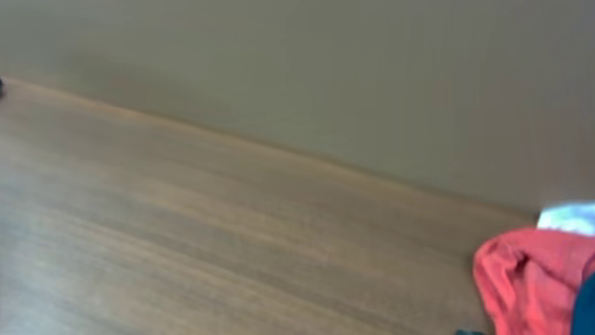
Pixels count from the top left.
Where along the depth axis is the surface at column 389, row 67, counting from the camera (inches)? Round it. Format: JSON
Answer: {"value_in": 21}
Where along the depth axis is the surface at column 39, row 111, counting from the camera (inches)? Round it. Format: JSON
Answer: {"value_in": 24}
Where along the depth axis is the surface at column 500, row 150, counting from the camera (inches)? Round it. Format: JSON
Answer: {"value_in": 22}
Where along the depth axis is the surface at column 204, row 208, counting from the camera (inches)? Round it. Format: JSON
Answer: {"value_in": 19}
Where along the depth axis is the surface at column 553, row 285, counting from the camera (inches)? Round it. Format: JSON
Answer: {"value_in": 18}
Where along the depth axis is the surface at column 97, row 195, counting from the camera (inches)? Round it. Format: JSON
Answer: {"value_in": 19}
